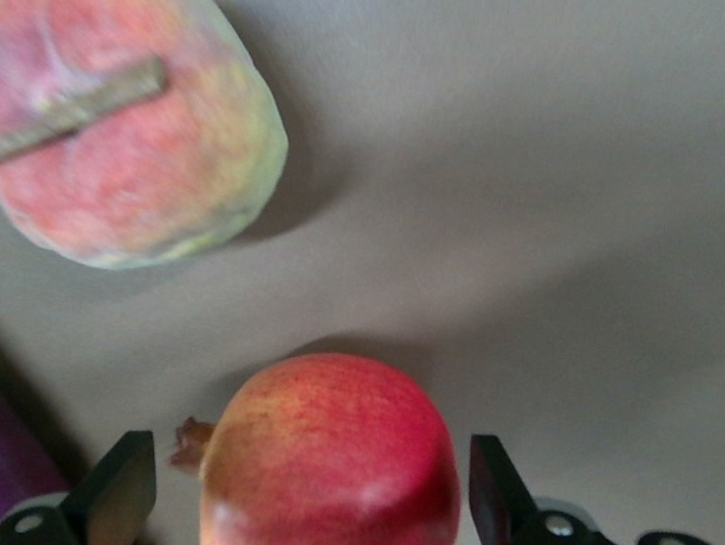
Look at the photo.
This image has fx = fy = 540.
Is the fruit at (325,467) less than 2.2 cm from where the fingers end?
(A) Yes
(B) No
B

